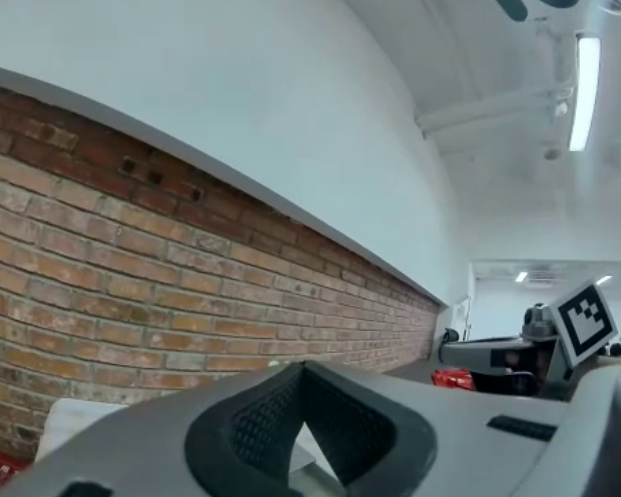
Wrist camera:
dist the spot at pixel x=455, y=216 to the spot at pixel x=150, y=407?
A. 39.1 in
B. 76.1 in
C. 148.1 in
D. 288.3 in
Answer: C
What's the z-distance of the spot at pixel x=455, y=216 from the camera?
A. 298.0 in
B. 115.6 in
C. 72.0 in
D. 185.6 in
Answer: B
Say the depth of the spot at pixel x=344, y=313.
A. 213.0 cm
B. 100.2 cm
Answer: B
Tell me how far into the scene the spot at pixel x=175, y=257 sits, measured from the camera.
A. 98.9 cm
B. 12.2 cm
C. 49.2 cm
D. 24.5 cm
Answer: C
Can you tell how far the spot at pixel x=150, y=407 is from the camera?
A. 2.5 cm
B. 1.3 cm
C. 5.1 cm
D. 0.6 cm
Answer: C
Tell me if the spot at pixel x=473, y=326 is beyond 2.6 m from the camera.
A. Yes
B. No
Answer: A
